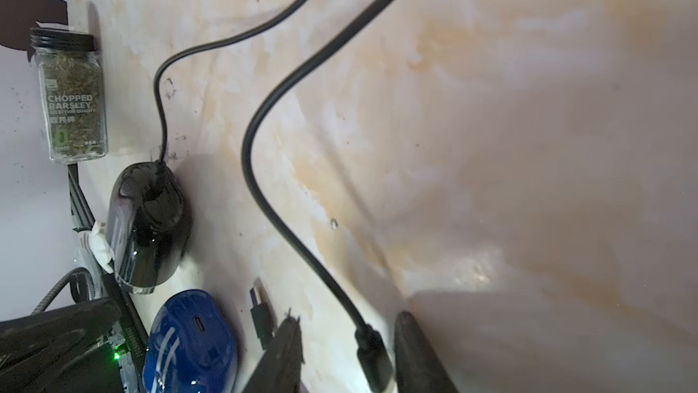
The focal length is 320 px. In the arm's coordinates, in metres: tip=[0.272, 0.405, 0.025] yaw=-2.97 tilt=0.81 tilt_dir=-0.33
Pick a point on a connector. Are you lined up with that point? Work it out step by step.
Connector: pixel (370, 352)
Spot straight below the gripper: (373, 318)
Offset right in the picture ≈ 0.003 m
Offset up in the picture ≈ -0.008 m
Picture right, in the arm's axes = (cos(yaw), sin(yaw)) = (cos(-2.97), sin(-2.97)) = (-0.985, -0.171)
Picture up, in the arm's axes = (-sin(yaw), cos(yaw)) = (0.171, -0.985)
Move = offset right · picture right + offset up · picture up = 0.003 · (-0.985, -0.171) + (-0.008) · (0.171, -0.985) = (-0.004, 0.007) m
Target = tip + move = (0.272, 0.405) + (-0.004, 0.007) = (0.268, 0.412) m
Length of the move = √((-0.004)² + 0.007²) = 0.008 m
Lined up (within 0.02 m)? 0.008 < 0.02, so yes
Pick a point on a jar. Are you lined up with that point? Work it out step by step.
Jar: pixel (66, 62)
Spot straight below the gripper: (373, 318)
Offset right in the picture ≈ -0.306 m
Offset up in the picture ≈ 0.100 m
Picture right, in the arm's axes = (cos(yaw), sin(yaw)) = (cos(-2.97), sin(-2.97)) = (-0.985, -0.171)
Picture up, in the arm's axes = (-sin(yaw), cos(yaw)) = (0.171, -0.985)
Move = offset right · picture right + offset up · picture up = -0.306 · (-0.985, -0.171) + 0.100 · (0.171, -0.985) = (0.319, -0.046) m
Target = tip + move = (0.272, 0.405) + (0.319, -0.046) = (0.591, 0.359) m
Length of the move = √(0.319² + (-0.046)²) = 0.322 m
Lined up (within 0.02 m)? 0.322 ≥ 0.02, so no
